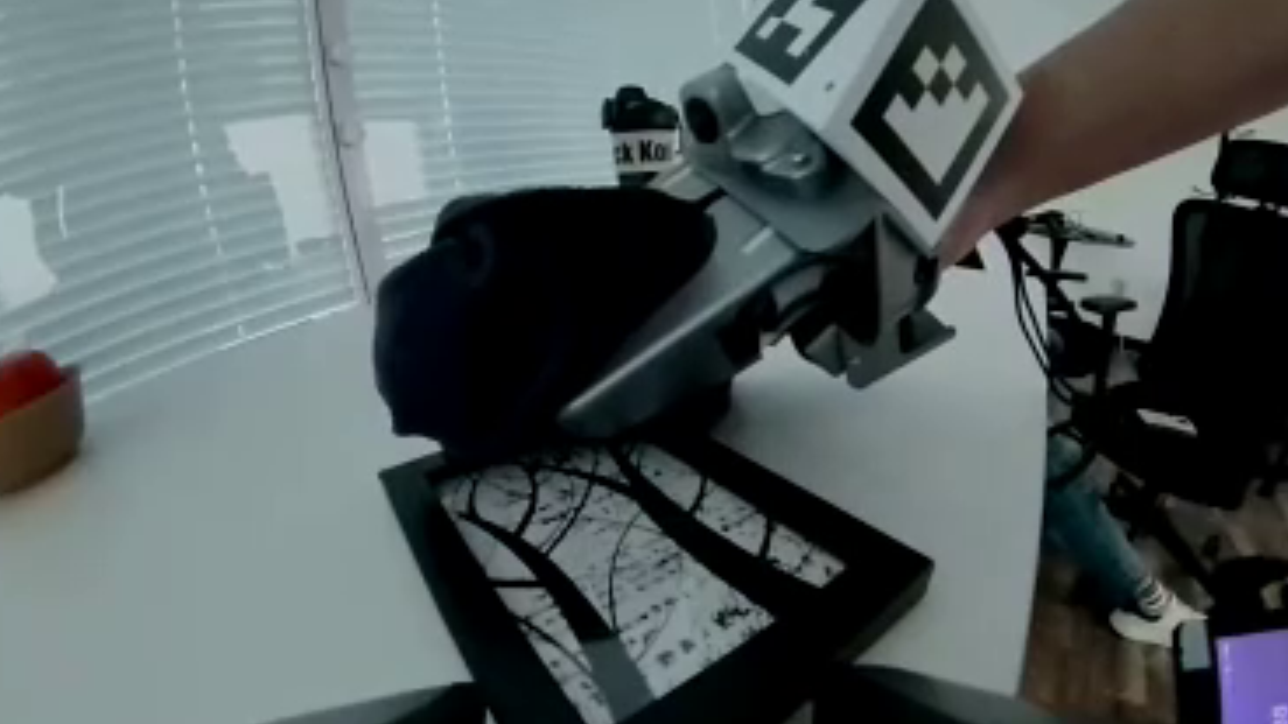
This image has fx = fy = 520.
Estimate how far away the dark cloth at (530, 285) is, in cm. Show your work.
Actual span ≈ 10.4 cm
Edges: (404, 433), (614, 189)
Span in pixels = √((614 − 404)² + (433 − 189)²) = 322 px
Distance from the camera = focal length × actual span / span in pixels = 520 × 10.4 / 322 = 16.8 cm
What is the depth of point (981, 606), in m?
0.137
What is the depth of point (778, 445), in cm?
23.0
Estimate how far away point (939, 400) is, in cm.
26.4
